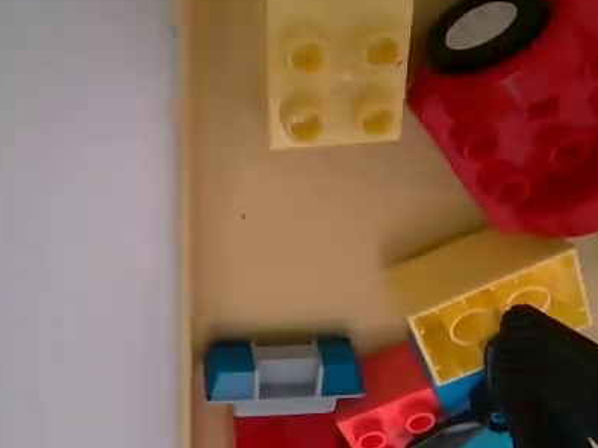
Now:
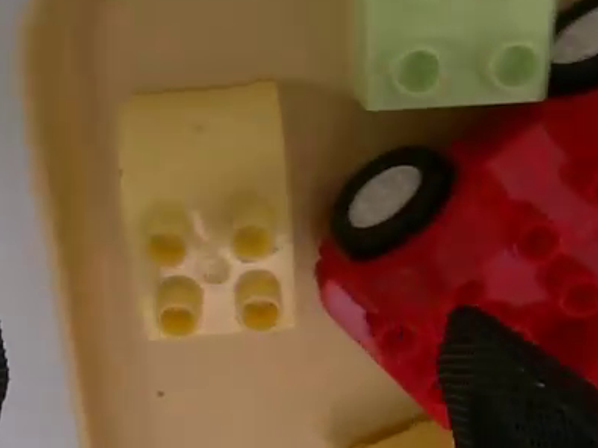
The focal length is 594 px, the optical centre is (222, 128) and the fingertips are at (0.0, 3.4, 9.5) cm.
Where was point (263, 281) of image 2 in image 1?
[384, 91]
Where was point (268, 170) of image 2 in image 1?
out of view
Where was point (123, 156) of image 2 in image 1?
out of view
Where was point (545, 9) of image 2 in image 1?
out of view
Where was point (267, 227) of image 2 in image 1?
[396, 41]
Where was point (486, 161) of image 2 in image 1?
out of view
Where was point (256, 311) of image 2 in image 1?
[374, 118]
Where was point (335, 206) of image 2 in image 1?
[431, 35]
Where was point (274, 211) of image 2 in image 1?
[398, 29]
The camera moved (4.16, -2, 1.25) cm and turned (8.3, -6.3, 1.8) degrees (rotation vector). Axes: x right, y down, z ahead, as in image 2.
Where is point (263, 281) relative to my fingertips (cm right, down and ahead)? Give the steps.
Same point in image 1: (384, 91)
Lens distortion: small
Corrected for the turn = (384, 91) rotated by (-8.3, 6.3, -1.8) degrees = (457, 171)
Parallax in x = 457 − 263 = 194 px
Pixels from centre = 457 − 222 = 235 px
Depth = (focal length × move right − pixels from centre × move ahead) ÷ parallax = (594 × 4.16 − 235 × 1.25) ÷ 194 = (2471.04 − 293.75) ÷ 194 = 2177.29 ÷ 194 = 11.2 cm
Right of the camera = (x − centre x) × depth ÷ focal length = (263 − 222) × 11.2 ÷ 594 = 0.8 cm
Down from the camera = (y − centre y) × depth ÷ focal length = (281 − 128) × 11.2 ÷ 594 = 2.9 cm
From the fingertips = (right, down, depth) − fingertips = (0.8, 2.9, 11.2) − (0.0, 3.4, 9.5) = (0.8, -0.5, 1.7) cm
Between the fingers? no
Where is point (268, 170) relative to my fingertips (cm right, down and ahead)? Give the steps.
Same point in image 1: out of view, so can't triangulate
Depth ≈ 11.0 cm
Right of the camera = (x − centre x) × depth ÷ focal length = (268 − 222) × 11.0 ÷ 594 = 0.9 cm
Down from the camera = (y − centre y) × depth ÷ focal length = (170 − 128) × 11.0 ÷ 594 = 0.8 cm
From the fingertips = (right, down, depth) − fingertips = (0.9, 0.8, 11.0) − (0.0, 3.4, 9.5) = (0.9, -2.6, 1.5) cm
Between the fingers? no
